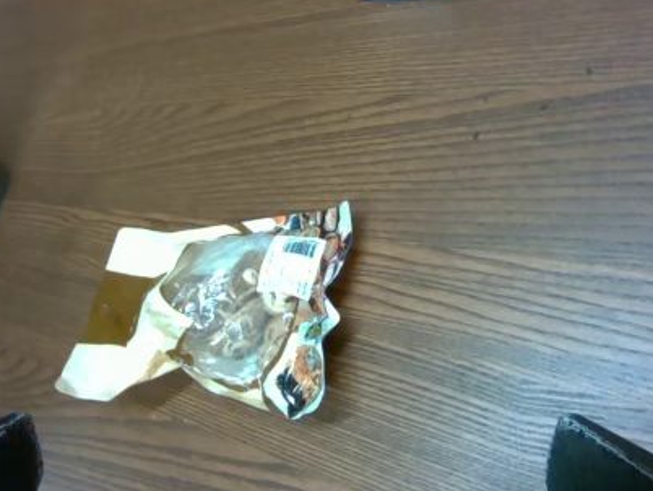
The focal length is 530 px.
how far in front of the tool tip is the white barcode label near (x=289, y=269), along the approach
Approximately 9.9 inches
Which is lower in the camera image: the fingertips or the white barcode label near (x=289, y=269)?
The fingertips
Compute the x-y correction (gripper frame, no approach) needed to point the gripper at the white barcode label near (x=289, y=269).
Left 0.1 inches; down 3.7 inches
